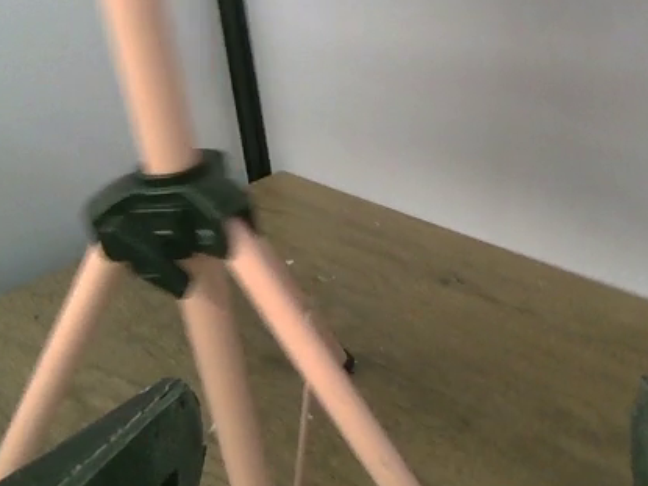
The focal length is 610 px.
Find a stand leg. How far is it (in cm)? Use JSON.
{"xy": [214, 341], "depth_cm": 26.4}
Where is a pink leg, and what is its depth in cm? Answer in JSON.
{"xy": [259, 275], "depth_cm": 22.7}
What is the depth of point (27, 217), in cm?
72.8
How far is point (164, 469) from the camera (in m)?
0.089
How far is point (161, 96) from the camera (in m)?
0.214
